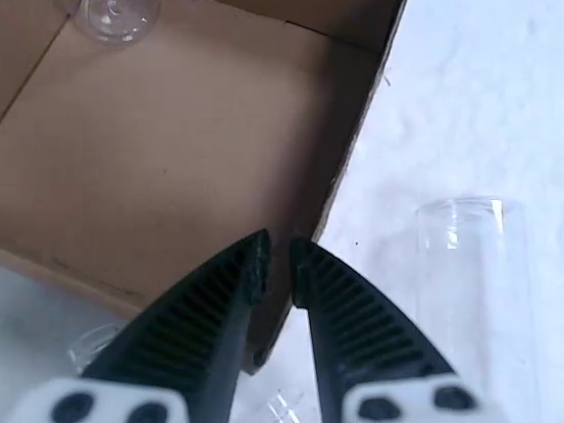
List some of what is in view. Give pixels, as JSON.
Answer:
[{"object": "topless clear bottle", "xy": [473, 281]}]

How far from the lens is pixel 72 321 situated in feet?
0.648

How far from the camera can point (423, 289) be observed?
7.72 inches

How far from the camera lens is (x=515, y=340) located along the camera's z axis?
189 mm

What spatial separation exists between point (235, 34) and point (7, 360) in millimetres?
183

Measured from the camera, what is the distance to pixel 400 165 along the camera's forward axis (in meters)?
0.216

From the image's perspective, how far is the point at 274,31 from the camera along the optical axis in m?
0.242

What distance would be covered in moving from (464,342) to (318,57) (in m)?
0.153

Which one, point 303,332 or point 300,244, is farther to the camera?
point 303,332

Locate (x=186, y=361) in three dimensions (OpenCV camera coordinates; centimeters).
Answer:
(-1.9, 2.9, 9.2)

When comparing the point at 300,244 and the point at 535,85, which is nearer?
the point at 300,244

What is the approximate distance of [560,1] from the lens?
0.241 meters

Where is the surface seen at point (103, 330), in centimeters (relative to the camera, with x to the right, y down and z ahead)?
(-7.4, 4.9, 19.6)

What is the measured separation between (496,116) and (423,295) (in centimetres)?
9.8

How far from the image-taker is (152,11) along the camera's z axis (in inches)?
9.66

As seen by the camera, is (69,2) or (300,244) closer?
(300,244)

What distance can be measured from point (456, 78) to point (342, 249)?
0.355 ft

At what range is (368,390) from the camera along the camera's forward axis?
0.263 ft
